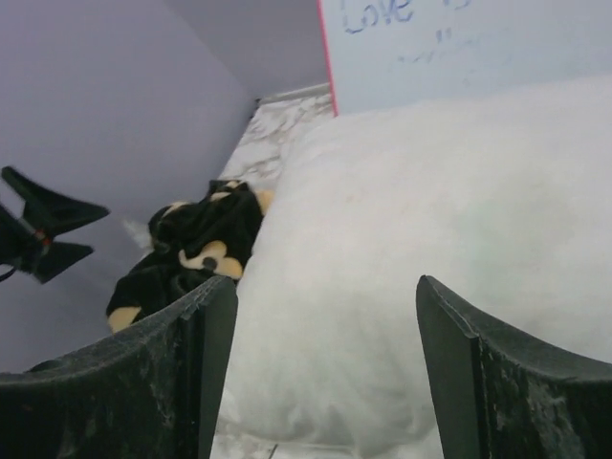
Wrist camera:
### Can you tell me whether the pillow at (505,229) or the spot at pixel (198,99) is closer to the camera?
The pillow at (505,229).

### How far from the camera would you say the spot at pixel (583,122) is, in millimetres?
Around 267mm.

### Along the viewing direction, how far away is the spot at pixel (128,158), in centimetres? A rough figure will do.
Around 86cm.

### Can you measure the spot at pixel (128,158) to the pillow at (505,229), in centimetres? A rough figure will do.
Around 78cm.

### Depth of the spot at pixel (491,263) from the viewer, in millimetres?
Around 247mm.

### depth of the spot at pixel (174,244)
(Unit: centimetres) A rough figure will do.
Around 66cm.

